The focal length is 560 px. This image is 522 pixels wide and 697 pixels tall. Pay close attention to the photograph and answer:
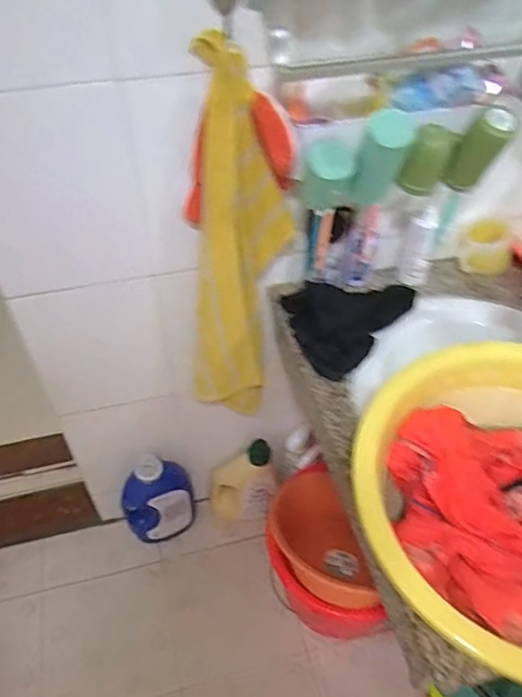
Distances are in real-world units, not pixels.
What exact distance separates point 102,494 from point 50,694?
461 mm

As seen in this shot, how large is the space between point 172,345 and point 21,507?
761 millimetres

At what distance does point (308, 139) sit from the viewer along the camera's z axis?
0.77 m

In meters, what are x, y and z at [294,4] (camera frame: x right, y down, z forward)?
(0.042, -0.431, 0.699)

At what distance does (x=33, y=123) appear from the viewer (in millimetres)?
763

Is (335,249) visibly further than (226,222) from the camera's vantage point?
Yes

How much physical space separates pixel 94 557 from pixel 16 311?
2.597 feet

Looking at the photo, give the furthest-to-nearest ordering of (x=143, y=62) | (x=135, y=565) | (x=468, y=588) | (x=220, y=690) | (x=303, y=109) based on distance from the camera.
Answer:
(x=135, y=565) > (x=220, y=690) > (x=303, y=109) > (x=143, y=62) > (x=468, y=588)

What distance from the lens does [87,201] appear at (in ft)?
2.92

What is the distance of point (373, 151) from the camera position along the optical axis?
2.414 ft

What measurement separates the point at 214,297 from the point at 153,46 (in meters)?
0.39

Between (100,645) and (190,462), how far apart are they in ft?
1.57

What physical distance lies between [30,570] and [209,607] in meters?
0.49

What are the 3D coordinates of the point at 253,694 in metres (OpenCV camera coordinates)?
(-0.017, 0.782, 1.262)

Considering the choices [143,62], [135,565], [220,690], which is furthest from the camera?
[135,565]

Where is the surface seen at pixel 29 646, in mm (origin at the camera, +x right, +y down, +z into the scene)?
(-562, 720, 1351)

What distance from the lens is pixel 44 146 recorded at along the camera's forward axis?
2.614ft

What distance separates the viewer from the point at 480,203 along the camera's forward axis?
1.04 metres

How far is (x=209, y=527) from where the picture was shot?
1482 millimetres

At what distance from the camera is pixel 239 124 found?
0.78 meters

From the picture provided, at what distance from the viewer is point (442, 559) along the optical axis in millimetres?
620

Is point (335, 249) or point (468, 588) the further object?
point (335, 249)

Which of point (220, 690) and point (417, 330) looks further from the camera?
point (220, 690)
